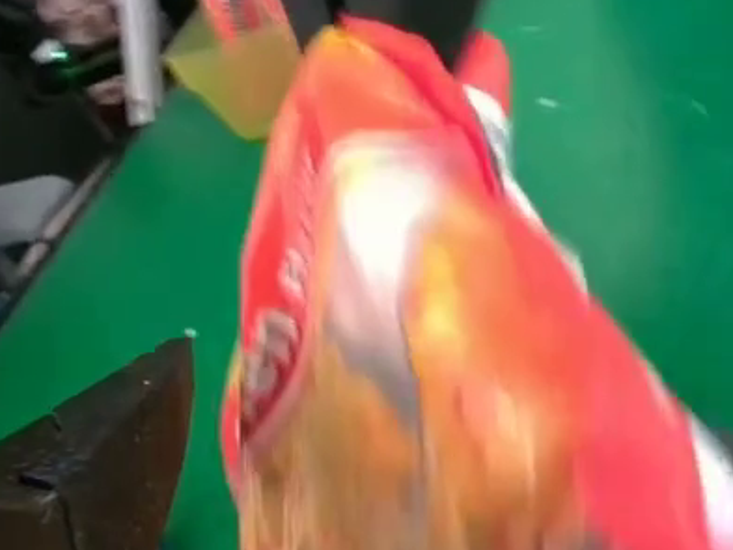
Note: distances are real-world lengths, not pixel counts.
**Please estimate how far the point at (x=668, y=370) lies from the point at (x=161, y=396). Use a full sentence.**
The point at (x=668, y=370) and the point at (x=161, y=396) sit about 15.4 cm from each other.

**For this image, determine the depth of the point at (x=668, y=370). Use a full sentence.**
From the lens, the point at (x=668, y=370) is about 18.4 cm away.

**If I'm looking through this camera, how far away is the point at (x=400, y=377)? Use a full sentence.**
The point at (x=400, y=377) lies at roughly 6.9 cm from the camera.

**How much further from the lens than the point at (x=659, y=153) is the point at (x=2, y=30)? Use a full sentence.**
Depth-wise, the point at (x=2, y=30) exceeds the point at (x=659, y=153) by 33.3 cm.

